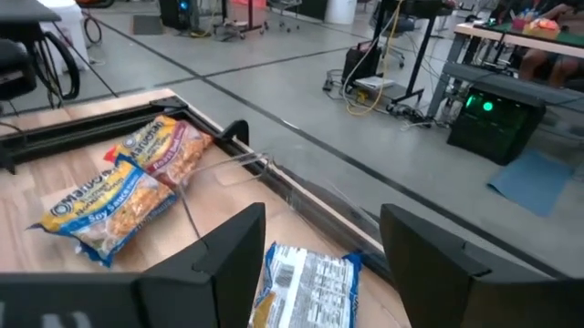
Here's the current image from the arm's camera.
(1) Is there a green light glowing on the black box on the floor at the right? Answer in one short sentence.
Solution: Yes, a green light is glowing on it.
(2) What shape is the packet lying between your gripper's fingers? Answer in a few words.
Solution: Roughly rectangular
(3) Which would the camera see as farther away: the blue packet at (306, 282) or the point at (434, 139)?
Solution: the point at (434, 139)
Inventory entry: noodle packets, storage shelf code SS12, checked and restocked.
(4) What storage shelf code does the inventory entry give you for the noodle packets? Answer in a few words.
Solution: Shelf code SS12
(5) Guess how far the point at (439, 139) is from the lens. (Unit: centimeters) No need to be exact. Spell it out.
Solution: two hundred forty-nine centimetres
(6) the point at (218, 15) further than 700 centimetres from cam
Solution: nope
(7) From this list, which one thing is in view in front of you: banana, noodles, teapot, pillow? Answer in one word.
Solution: Noodles
